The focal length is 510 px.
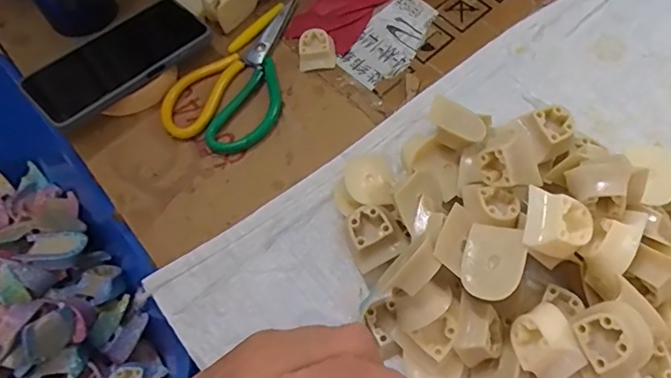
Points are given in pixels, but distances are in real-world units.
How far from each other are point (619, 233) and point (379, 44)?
301 millimetres

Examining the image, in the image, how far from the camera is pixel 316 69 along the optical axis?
1.683ft

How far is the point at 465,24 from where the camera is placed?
0.512m

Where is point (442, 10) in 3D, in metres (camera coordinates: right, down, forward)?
(0.115, -0.190, 0.525)

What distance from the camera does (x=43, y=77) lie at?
51.5 cm

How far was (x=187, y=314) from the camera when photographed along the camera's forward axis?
411 millimetres

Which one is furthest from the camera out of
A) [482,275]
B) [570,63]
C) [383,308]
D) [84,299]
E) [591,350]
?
[84,299]

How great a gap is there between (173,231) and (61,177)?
0.381 m

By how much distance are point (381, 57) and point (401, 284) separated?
0.267 m

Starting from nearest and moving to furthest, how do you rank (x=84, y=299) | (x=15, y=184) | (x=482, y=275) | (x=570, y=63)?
(x=482, y=275), (x=570, y=63), (x=84, y=299), (x=15, y=184)

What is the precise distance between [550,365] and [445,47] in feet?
1.034

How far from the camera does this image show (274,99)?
0.497 metres

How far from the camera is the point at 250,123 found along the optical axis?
1.620 ft

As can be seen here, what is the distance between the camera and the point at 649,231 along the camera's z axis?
1.063ft

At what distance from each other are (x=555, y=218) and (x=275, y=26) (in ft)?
1.190

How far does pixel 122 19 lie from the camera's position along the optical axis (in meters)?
0.551

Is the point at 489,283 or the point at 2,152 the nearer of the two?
the point at 489,283

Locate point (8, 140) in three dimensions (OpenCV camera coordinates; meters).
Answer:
(-0.443, -0.069, 0.759)

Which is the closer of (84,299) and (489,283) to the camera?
(489,283)

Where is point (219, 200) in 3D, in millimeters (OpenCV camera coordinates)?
(-98, 9, 460)

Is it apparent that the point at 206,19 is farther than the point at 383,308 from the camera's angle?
Yes

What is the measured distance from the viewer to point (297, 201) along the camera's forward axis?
1.465 ft

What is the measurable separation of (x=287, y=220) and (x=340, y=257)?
0.055 meters
